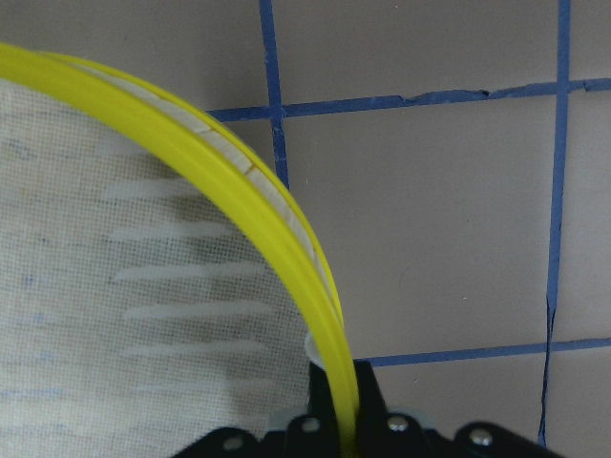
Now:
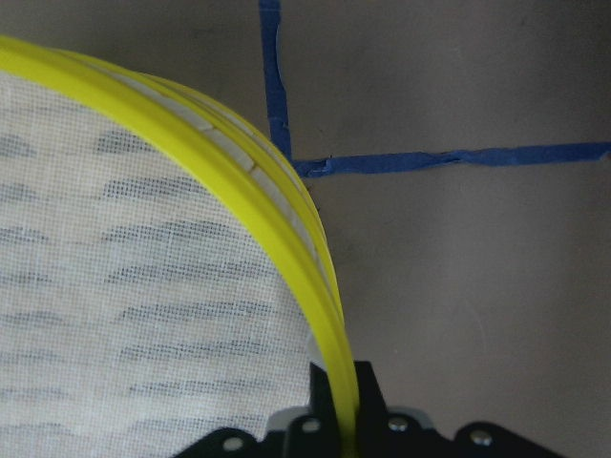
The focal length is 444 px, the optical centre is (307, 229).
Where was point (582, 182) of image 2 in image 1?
hidden
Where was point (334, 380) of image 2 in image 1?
moved
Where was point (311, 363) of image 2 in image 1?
moved
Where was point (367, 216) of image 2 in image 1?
hidden
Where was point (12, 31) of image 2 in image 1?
out of view
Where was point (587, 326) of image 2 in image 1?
hidden
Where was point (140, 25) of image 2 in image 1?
out of view
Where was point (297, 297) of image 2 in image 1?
moved
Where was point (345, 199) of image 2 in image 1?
hidden
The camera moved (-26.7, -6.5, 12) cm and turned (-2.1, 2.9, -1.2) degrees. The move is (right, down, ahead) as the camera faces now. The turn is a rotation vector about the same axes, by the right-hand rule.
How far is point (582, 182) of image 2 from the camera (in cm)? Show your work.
Match in image 1: hidden, so can't triangulate
Depth ≈ 24.4 cm
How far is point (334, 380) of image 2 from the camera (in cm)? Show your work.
Match in image 1: it moved, so can't triangulate
Depth ≈ 12.3 cm
